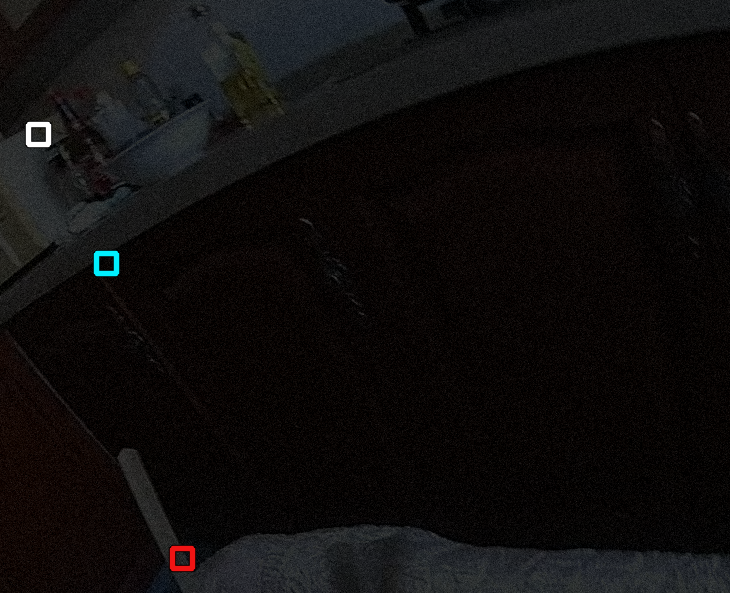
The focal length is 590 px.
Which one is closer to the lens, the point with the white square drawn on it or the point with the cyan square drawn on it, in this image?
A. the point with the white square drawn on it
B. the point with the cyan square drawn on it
B
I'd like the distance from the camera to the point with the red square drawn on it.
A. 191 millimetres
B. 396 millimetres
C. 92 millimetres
A
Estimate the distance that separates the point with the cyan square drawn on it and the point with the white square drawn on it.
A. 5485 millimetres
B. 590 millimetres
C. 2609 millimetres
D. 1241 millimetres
B
